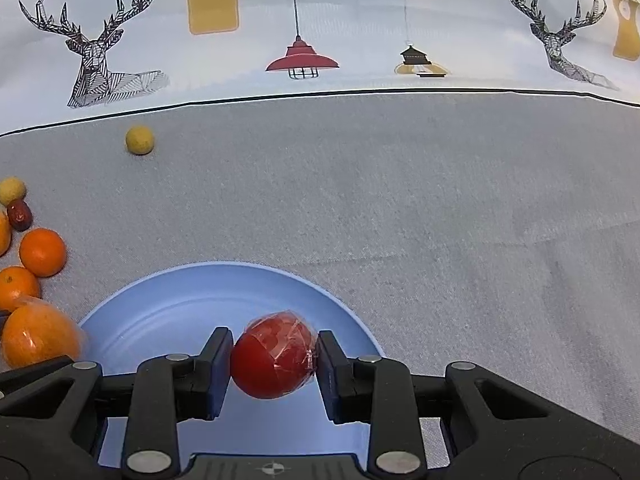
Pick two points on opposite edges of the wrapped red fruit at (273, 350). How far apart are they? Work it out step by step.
True size ≈ 2.8 cm
Edge pixels: (273, 314), (273, 398)
Apparent size = 398 − 314 = 84 px
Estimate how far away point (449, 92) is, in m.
0.41
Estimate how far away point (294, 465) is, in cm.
5.8
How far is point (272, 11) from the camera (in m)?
0.46
